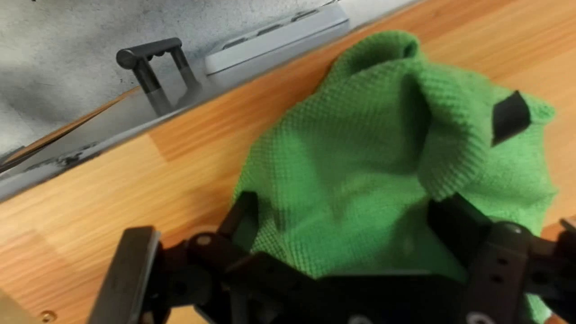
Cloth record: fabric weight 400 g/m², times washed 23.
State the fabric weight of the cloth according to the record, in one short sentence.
The cloth's fabric weight is 400 g/m².

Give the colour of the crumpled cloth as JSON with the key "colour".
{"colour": "green"}

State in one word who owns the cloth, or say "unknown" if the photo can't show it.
Unknown

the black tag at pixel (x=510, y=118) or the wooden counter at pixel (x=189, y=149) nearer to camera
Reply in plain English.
The black tag is closest.

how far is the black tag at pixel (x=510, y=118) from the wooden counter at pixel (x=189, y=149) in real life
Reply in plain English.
approx 12.8 centimetres

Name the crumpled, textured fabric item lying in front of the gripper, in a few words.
A cloth or towel

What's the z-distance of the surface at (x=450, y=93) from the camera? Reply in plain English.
I'd say 10.7 centimetres.

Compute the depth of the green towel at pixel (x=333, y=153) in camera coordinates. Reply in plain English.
Roughly 13.3 centimetres.

